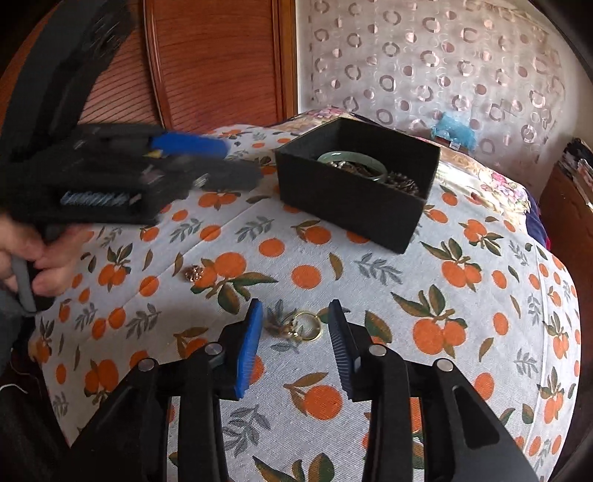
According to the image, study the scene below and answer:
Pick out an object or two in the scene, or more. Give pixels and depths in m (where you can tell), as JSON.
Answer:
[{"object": "bed", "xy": [482, 297], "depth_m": 0.140}, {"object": "gold ring", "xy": [308, 325]}]

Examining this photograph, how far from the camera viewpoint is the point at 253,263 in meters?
0.176

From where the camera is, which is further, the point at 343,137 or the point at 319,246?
the point at 343,137

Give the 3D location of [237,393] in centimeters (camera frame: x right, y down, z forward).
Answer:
(-1.9, 4.7, 6.3)

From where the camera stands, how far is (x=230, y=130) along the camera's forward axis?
0.386 metres

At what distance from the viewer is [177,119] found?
28.14 inches

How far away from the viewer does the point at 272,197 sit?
0.229m

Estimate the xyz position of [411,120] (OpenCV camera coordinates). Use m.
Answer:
(0.986, -1.097, 1.523)

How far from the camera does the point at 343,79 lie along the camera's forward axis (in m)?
1.597

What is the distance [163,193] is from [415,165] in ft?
0.818

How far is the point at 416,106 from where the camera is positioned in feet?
4.643

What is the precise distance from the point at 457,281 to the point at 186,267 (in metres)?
0.225

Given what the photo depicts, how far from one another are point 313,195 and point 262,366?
13.8cm

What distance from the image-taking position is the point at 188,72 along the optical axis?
2.047 feet

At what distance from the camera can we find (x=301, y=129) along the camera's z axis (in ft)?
3.369

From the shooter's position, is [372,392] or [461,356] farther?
[461,356]

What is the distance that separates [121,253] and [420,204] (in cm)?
27.2

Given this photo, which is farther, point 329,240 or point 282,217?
point 282,217
